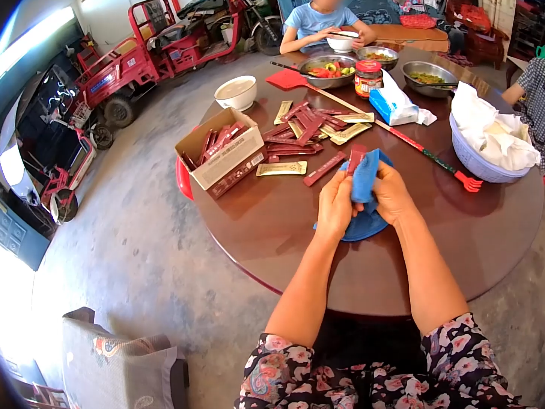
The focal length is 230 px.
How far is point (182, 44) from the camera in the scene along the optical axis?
1.814 meters

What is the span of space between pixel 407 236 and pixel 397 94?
370 millimetres

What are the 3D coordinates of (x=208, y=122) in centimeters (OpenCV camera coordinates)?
(-16.3, -19.8, 52.4)

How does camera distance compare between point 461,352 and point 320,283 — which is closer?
point 461,352

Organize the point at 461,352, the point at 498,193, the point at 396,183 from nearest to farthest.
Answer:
the point at 461,352 → the point at 396,183 → the point at 498,193

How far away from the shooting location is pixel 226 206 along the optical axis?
21.67 inches

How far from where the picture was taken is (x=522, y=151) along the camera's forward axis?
0.785 feet

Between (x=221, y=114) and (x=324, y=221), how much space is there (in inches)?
14.78

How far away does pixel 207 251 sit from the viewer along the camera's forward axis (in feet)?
3.877

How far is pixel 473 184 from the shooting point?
1.124 feet

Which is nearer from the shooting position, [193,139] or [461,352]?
[461,352]

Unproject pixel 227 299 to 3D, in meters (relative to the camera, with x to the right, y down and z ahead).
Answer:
(-0.225, 0.443, 1.003)

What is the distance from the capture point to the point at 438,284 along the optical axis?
0.826 ft

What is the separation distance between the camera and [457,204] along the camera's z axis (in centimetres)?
43.4

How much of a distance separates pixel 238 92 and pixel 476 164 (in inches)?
25.78

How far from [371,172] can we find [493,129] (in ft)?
0.988

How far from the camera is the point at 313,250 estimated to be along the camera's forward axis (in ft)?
1.094

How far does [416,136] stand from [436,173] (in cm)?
11.6

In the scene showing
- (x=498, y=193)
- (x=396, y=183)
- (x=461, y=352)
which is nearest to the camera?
(x=461, y=352)

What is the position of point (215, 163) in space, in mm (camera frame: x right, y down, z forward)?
(-117, -81, 452)

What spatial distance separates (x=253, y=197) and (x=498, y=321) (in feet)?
3.634

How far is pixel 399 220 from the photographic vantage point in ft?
1.038

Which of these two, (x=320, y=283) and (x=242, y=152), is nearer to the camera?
(x=320, y=283)
